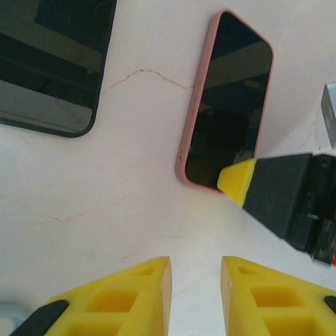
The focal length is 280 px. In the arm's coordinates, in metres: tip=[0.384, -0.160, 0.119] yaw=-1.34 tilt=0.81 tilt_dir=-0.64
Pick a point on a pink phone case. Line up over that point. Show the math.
Pink phone case: pixel (192, 113)
Where the gripper would land: (95, 228)
Offset right in the picture: about 0.070 m
Offset up in the picture: about 0.081 m
Picture right, in the arm's axes = (cos(yaw), sin(yaw)) = (cos(-1.34), sin(-1.34)) = (0.229, -0.973)
Picture up, in the arm's axes = (-sin(yaw), cos(yaw)) = (0.973, 0.229)
Move = offset right * picture right + offset up * picture up = 0.070 * (0.229, -0.973) + 0.081 * (0.973, 0.229) = (0.095, -0.050) m
Target = tip + move = (0.384, -0.160) + (0.095, -0.050) = (0.479, -0.210) m
Distance to move = sqrt(0.095^2 + (-0.050)^2) = 0.107 m
Lined up before the move (within 0.02 m)? 0.107 >= 0.02, so no
